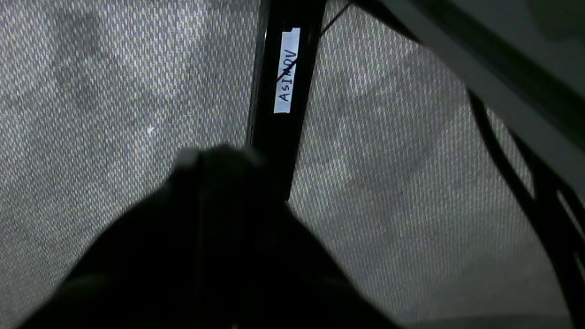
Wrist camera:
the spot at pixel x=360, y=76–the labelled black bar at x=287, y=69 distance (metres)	0.100
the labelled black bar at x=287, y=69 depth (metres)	0.570
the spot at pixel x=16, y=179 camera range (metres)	0.637
